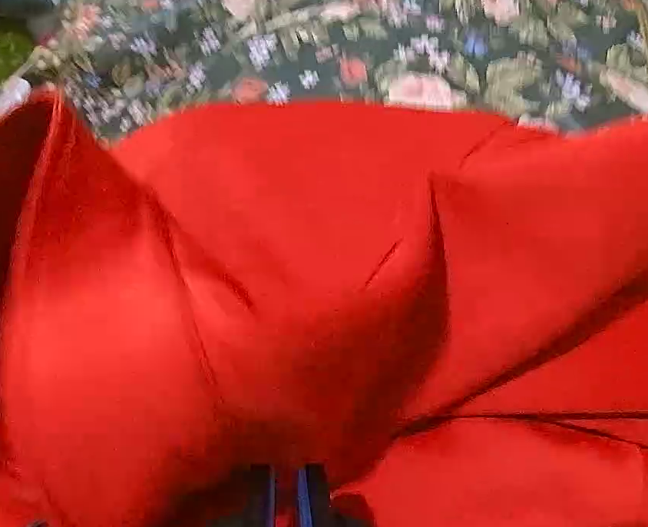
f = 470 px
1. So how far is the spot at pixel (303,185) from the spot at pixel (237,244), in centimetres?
around 3.4 cm
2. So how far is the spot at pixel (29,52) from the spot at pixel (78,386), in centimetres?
around 181.8 cm
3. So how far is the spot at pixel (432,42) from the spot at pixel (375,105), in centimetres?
around 9.3 cm
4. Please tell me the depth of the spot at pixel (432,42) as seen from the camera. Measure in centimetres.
around 25.5 cm
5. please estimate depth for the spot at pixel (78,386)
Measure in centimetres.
around 10.5 cm
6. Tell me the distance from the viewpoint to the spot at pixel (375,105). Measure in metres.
around 0.200 m
